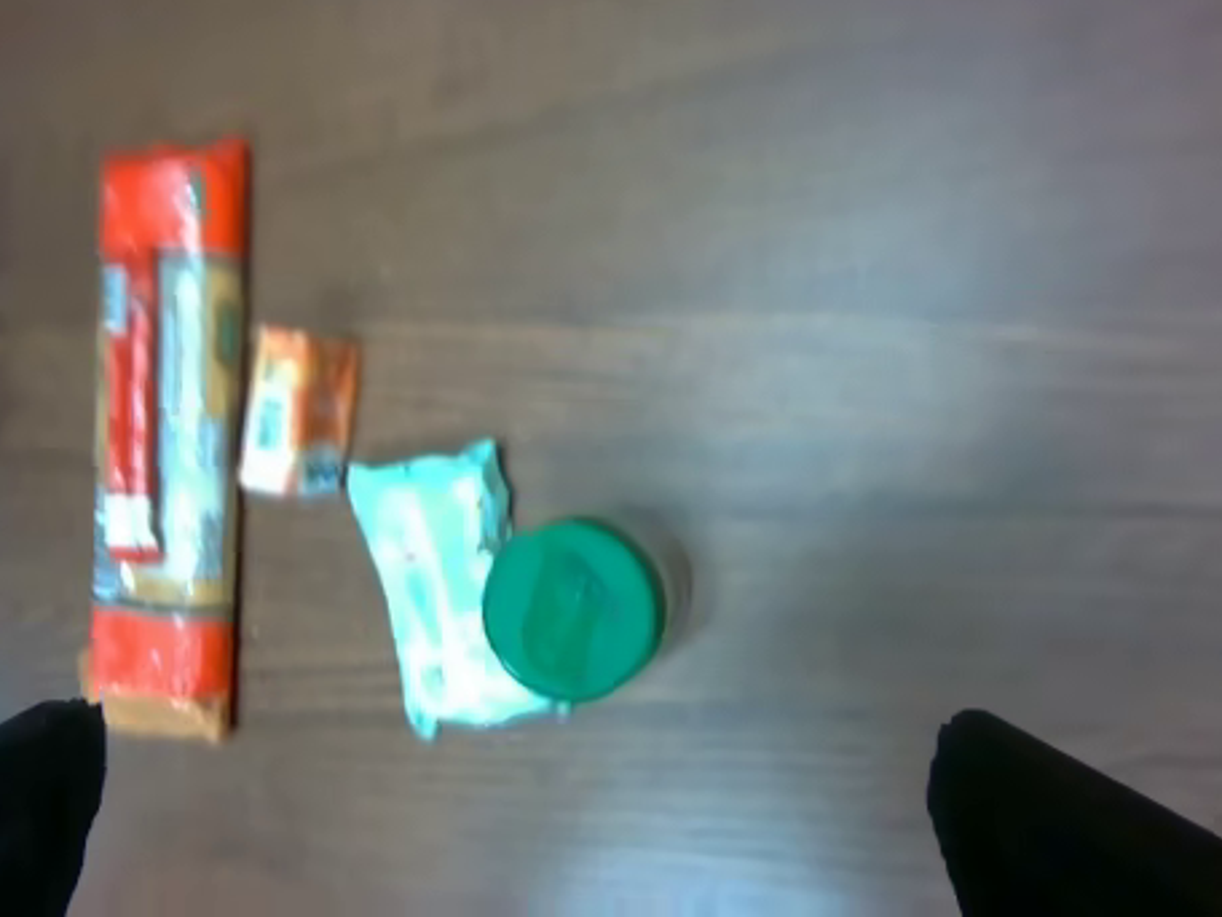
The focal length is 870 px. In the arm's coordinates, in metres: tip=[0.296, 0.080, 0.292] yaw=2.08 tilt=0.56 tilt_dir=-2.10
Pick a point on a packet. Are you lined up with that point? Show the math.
Packet: pixel (430, 502)
Going straight down, the gripper lands at: (732, 544)
Offset right in the image ≈ -0.133 m
Offset up in the image ≈ 0.017 m
Image right, in the arm's axes = (cos(yaw), sin(yaw)) = (cos(2.08), sin(2.08)) = (-0.487, 0.873)
Image up, in the arm's axes = (-sin(yaw), cos(yaw)) = (-0.873, -0.487)
Move = offset right · image right + offset up · image up = -0.133 · (-0.487, 0.873) + 0.017 · (-0.873, -0.487) = (0.050, -0.124) m
New position = tip + move = (0.296, 0.080) + (0.050, -0.124) = (0.346, -0.044) m
Length of the move = √(0.050² + (-0.124)²) = 0.134 m
Lined up (within 0.02 m)? 0.134 ≥ 0.02, so no
